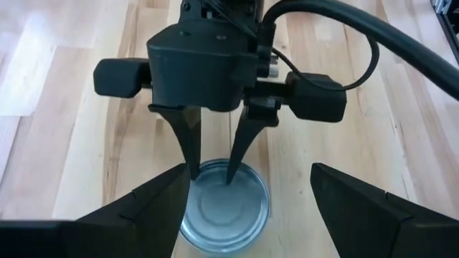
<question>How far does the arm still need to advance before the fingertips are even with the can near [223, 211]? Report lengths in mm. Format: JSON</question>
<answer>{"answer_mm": 78}</answer>
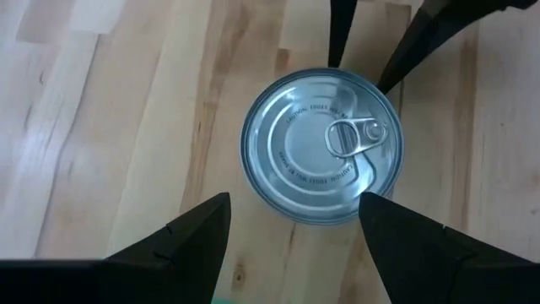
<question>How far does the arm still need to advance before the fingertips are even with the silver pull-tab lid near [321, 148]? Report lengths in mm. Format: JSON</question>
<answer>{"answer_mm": 37}</answer>
